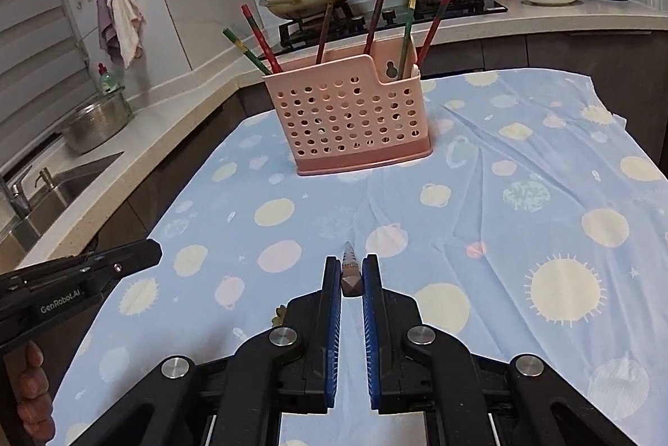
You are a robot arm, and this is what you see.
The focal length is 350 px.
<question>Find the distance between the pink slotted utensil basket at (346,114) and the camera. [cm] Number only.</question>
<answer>41.4</answer>
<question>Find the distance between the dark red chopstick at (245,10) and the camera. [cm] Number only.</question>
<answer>40.8</answer>
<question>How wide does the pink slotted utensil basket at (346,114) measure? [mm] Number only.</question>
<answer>178</answer>
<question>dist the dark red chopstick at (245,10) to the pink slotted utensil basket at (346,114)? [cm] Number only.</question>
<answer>19.8</answer>
